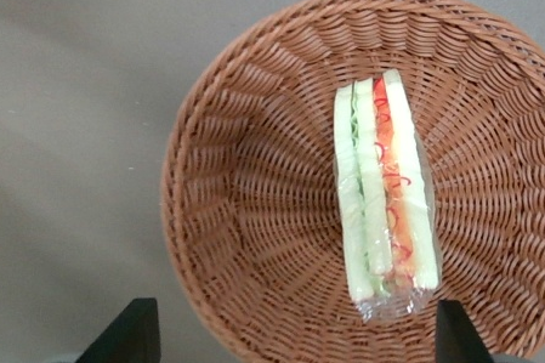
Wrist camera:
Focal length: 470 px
Question: Is the basket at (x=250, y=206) left or right of the robot hand?
Answer: Left.

Question: By how much should the gripper move forward to bring its tips level with the basket?
Answer: About 0.198 metres.

